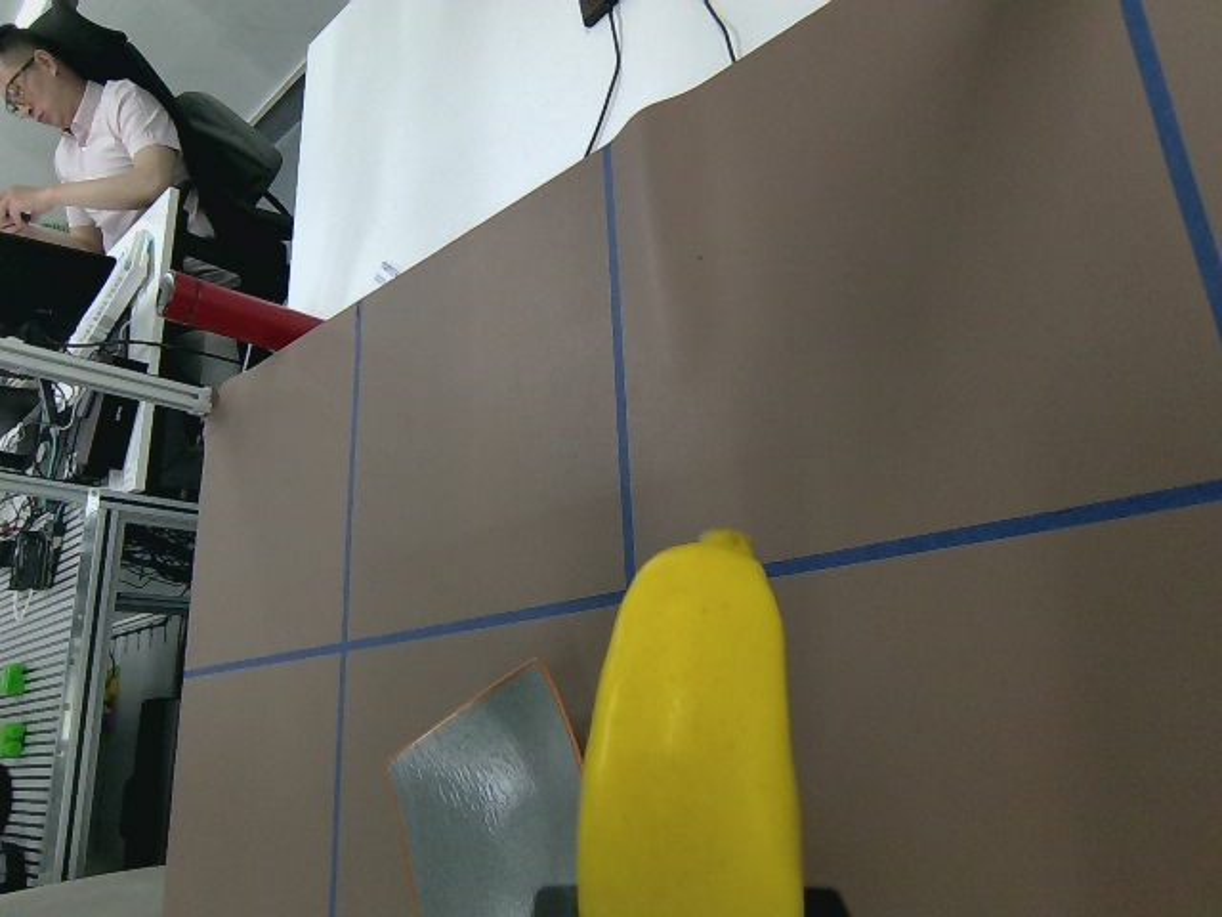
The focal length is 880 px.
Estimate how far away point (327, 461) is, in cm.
102.1
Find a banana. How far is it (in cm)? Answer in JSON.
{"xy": [690, 830], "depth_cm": 13.6}
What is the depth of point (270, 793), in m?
0.970
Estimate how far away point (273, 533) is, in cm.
107.9
